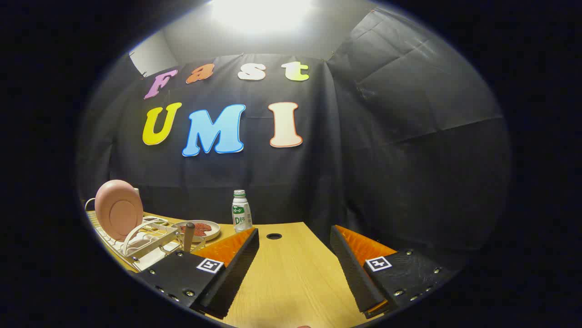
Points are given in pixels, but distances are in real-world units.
The distance from pixel (394, 213) to pixel (217, 81) is 128.2 cm.
Between pixel (281, 149) and pixel (394, 213), the one more in the foreground is pixel (394, 213).
In the real scene, pixel (285, 231) and pixel (281, 149) are separated by 43.8 cm, point to point.
